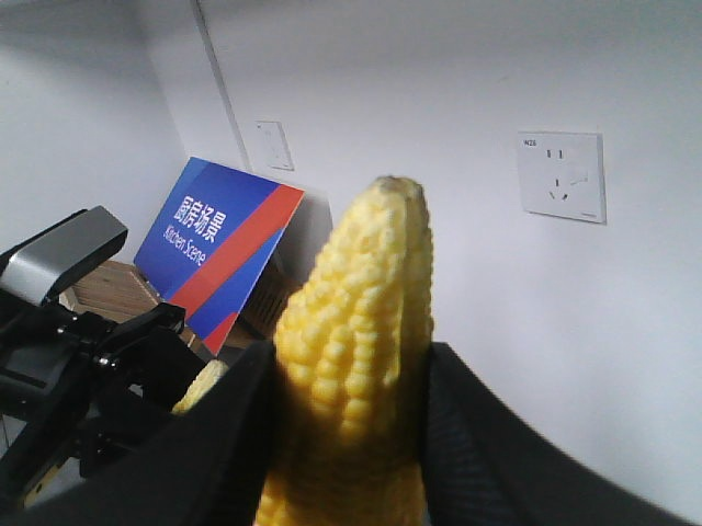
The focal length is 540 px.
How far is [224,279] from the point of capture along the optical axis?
3.051 feet

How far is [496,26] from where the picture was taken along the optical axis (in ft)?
1.682

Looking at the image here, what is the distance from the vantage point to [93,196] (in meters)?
1.247

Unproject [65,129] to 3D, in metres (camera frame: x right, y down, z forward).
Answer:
(-0.612, -0.250, 1.183)

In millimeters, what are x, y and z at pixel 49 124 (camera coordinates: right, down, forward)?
(-634, -258, 1164)

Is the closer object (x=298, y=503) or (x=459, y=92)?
(x=298, y=503)

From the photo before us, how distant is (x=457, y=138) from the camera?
0.609 meters

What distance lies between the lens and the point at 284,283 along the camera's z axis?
111.8 centimetres

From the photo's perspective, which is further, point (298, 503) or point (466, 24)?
point (466, 24)

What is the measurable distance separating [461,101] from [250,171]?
0.597m

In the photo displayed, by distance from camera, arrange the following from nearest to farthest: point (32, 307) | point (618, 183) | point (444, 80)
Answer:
1. point (32, 307)
2. point (618, 183)
3. point (444, 80)

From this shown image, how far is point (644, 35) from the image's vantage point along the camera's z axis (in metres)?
0.414

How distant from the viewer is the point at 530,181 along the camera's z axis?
55.2cm

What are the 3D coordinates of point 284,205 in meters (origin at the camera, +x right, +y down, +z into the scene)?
(-0.105, -0.065, 0.889)

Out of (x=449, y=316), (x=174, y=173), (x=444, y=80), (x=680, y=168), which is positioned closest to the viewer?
(x=680, y=168)

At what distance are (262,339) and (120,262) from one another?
0.482m

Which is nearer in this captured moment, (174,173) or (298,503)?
(298,503)

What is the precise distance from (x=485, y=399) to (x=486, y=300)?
24.63 inches

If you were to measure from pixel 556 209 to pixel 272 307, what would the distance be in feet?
2.235

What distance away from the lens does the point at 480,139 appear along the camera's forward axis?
584 millimetres

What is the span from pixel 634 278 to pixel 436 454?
0.487 m

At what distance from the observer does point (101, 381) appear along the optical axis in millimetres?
301
